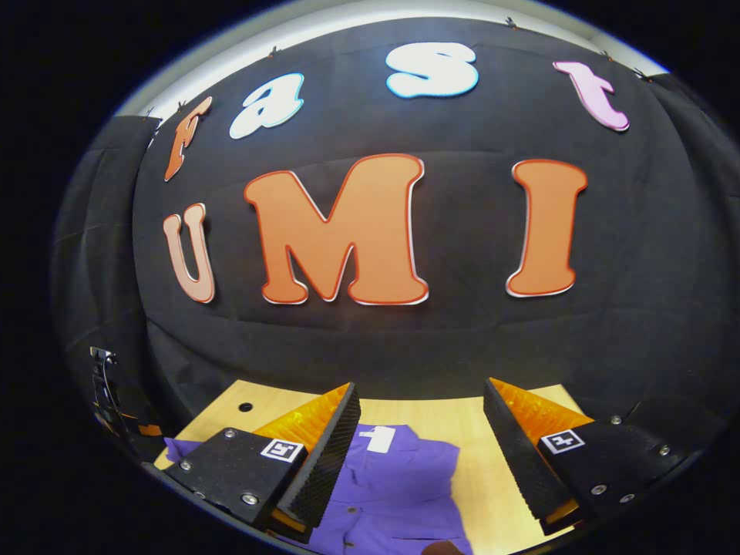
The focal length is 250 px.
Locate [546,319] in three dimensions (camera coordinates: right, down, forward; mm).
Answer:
(369, 101, 416)

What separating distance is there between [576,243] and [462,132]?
0.318 metres

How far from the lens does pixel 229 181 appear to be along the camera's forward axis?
443 mm

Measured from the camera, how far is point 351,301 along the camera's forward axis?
1.565ft

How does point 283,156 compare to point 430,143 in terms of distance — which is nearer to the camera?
point 430,143

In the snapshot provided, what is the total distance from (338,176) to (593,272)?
55.1 centimetres

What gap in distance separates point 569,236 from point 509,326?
24.4 centimetres

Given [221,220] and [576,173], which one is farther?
[221,220]

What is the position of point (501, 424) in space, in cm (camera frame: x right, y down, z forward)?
(6.2, 8.5, 8.9)

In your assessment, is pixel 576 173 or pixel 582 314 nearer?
pixel 576 173

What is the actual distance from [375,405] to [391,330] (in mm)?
313

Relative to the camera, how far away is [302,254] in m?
0.453

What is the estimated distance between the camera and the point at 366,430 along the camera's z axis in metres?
0.497

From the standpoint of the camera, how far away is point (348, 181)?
391mm

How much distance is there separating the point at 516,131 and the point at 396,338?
20.40 inches

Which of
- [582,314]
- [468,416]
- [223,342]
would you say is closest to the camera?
[582,314]

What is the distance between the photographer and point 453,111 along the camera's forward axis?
313 millimetres

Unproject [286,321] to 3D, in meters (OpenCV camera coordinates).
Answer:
(-0.195, 0.112, 0.536)

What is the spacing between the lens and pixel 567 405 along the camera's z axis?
41.6 centimetres

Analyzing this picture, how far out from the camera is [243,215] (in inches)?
18.00

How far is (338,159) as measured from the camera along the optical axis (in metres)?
0.383

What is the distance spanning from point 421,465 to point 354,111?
0.794 metres

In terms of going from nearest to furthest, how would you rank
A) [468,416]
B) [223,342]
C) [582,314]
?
[582,314] < [468,416] < [223,342]
